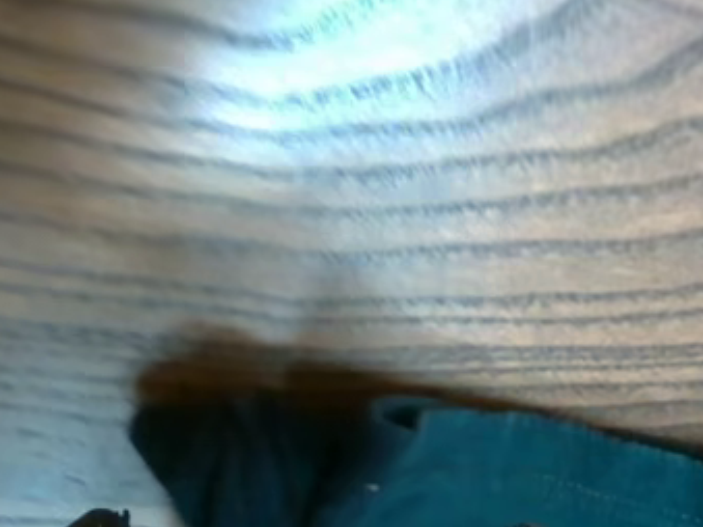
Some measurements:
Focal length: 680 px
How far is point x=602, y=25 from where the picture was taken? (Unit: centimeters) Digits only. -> 13.3
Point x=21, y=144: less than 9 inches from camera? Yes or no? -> yes
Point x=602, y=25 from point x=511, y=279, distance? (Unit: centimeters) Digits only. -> 5.2
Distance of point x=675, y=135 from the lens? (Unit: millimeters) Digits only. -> 144
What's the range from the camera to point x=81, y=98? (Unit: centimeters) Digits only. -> 11.3
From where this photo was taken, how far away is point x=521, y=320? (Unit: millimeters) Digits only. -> 149
